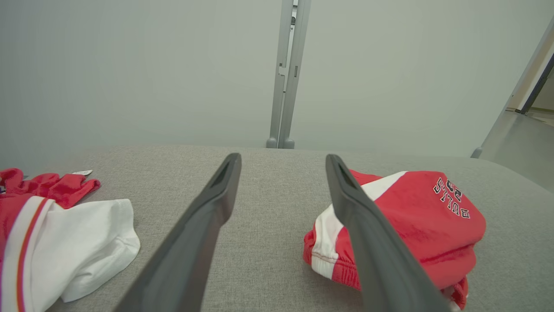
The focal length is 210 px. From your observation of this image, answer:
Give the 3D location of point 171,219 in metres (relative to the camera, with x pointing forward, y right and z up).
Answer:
(0.260, -0.132, -0.087)

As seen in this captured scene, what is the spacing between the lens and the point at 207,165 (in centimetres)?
37.3

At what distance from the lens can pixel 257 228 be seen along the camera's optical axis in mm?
260

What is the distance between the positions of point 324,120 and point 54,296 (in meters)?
0.765

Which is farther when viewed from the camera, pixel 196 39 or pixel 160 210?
pixel 196 39

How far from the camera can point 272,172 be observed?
1.213 feet

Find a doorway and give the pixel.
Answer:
(536,95)

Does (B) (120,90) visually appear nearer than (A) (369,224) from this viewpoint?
No

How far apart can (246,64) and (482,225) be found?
652mm

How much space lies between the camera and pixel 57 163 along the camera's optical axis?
35.3 cm

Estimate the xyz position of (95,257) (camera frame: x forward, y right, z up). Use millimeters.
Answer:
(185, -167, -100)

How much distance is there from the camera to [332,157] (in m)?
0.101

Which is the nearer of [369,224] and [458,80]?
[369,224]

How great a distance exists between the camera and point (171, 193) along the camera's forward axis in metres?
0.299

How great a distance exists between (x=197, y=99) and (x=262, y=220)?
1.800 ft

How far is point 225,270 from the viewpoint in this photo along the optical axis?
21.3 centimetres

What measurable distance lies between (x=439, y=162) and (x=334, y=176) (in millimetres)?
546

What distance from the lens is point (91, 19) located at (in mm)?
543
